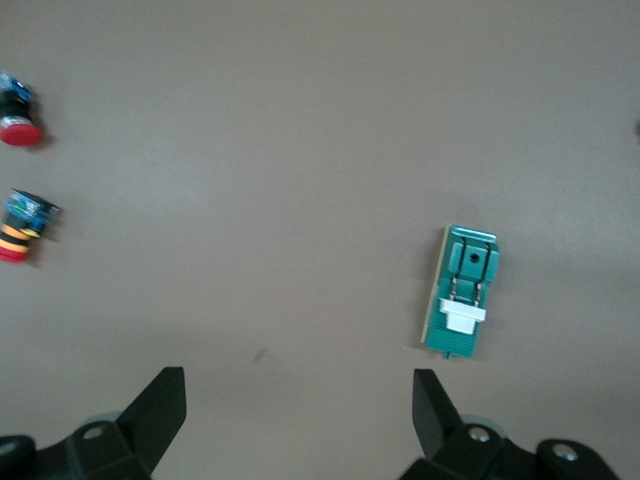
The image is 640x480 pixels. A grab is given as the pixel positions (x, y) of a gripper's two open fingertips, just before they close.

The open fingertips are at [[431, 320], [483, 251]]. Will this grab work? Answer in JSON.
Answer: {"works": false, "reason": "too_narrow"}

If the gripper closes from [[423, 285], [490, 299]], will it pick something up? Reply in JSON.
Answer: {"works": true}

